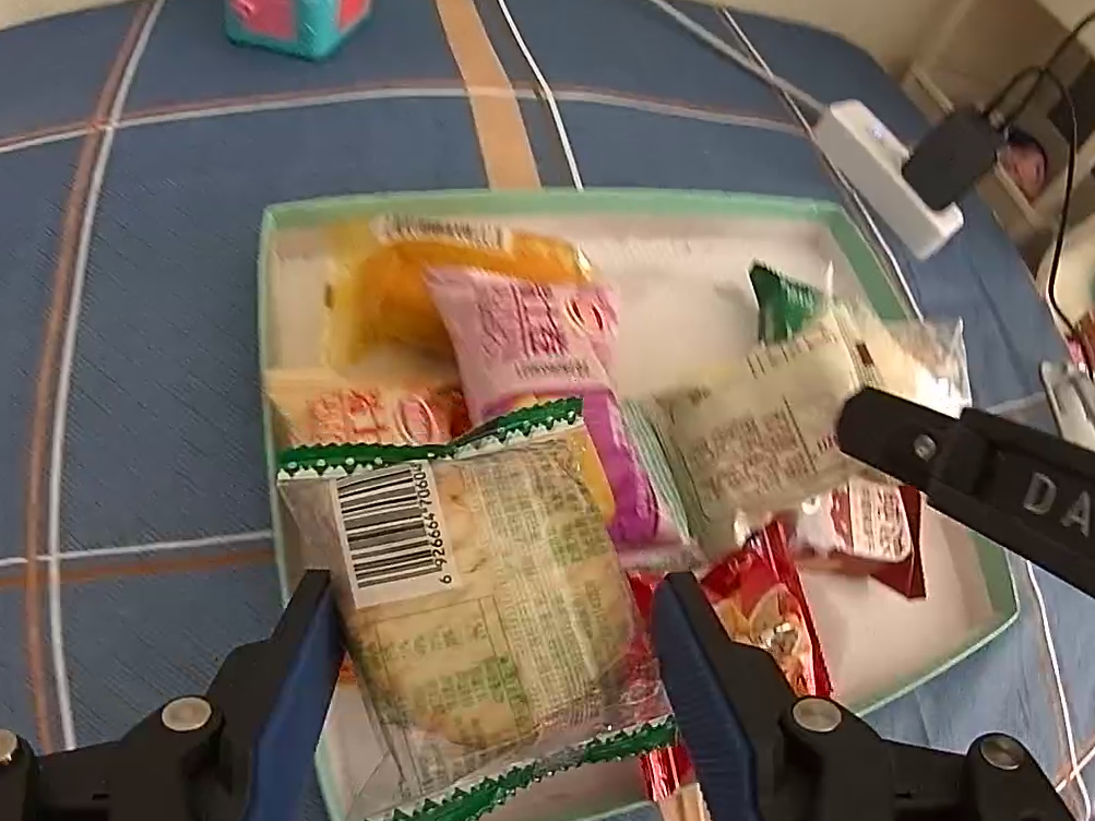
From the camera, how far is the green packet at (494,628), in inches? 4.0 in.
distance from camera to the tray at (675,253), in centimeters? 30.8 cm.
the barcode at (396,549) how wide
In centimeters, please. 1.7 cm.
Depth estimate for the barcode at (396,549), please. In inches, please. 4.1 in.
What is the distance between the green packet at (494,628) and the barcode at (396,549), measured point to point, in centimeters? 2.0 cm.
